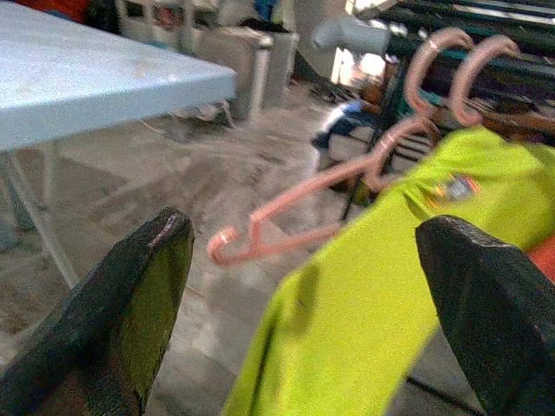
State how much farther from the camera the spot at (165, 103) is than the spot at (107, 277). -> 15.9in.
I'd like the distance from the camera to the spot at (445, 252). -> 3.4in.
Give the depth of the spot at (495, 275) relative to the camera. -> 2.7in.
